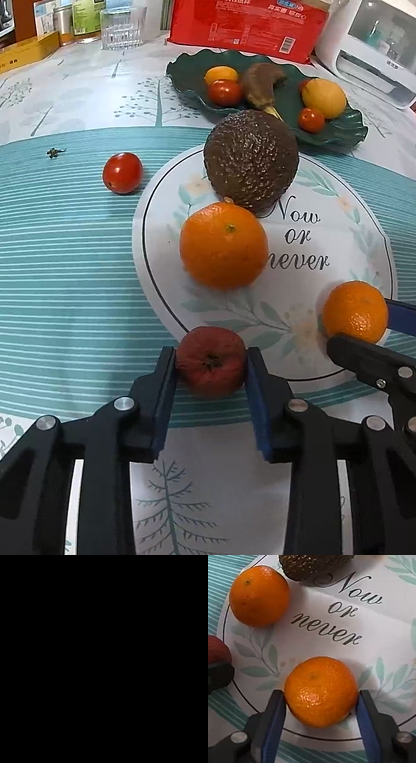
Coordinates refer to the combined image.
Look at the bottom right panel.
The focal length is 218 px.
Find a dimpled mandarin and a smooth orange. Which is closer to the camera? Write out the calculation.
Dimpled mandarin: pixel (321, 691), depth ~ 10.3 cm
Smooth orange: pixel (258, 594), depth ~ 13.8 cm
Comparison: 10.3 < 13.8
Answer: dimpled mandarin
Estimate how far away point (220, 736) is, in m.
0.13
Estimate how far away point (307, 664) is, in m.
0.11
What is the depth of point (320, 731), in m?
0.13
